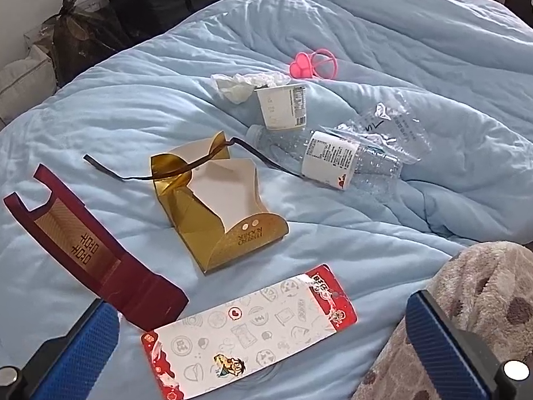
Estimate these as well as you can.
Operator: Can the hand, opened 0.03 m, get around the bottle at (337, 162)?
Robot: No
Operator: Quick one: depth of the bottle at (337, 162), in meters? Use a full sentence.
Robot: The distance between the camera and the bottle at (337, 162) comes out to 0.417 m.
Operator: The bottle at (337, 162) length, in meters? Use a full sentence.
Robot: Measured along its longest side, the bottle at (337, 162) is about 0.221 m.
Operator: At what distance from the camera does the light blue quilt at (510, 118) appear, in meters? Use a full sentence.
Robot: From where the picture was taken, the light blue quilt at (510, 118) is about 0.500 m away.
